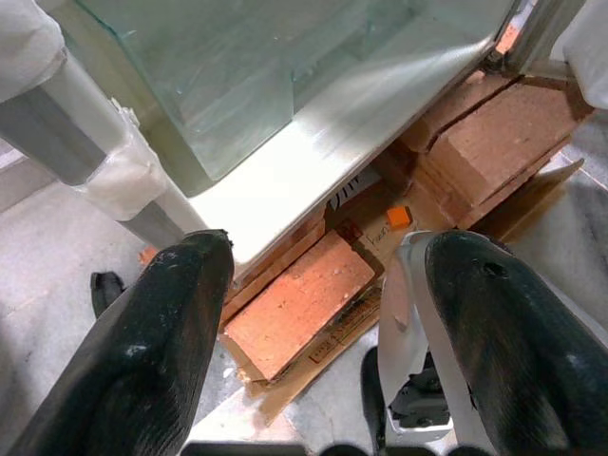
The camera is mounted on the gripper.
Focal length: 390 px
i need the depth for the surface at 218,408 57.0 cm
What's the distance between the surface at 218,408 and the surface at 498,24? 63.3 cm
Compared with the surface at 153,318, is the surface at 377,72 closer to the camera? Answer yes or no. no
